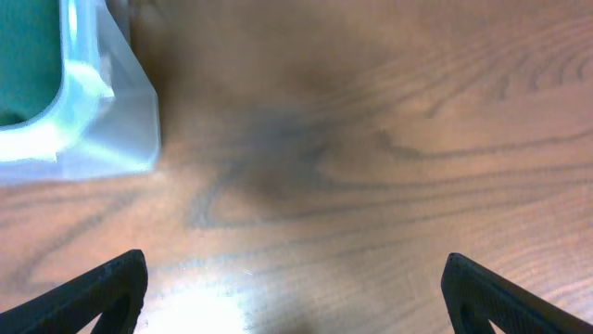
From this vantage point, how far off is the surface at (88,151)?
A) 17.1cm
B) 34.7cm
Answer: A)
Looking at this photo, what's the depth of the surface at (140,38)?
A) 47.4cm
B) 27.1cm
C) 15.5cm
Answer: B)
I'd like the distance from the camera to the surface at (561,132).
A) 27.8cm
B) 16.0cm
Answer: A)
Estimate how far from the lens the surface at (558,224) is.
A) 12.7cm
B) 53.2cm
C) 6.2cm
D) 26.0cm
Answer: D)
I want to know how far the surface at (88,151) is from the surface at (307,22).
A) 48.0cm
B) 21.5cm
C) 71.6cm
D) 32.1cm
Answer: B)
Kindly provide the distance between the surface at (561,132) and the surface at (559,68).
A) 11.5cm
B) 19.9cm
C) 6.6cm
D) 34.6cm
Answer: C)
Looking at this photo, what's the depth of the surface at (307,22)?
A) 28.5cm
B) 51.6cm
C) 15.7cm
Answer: A)
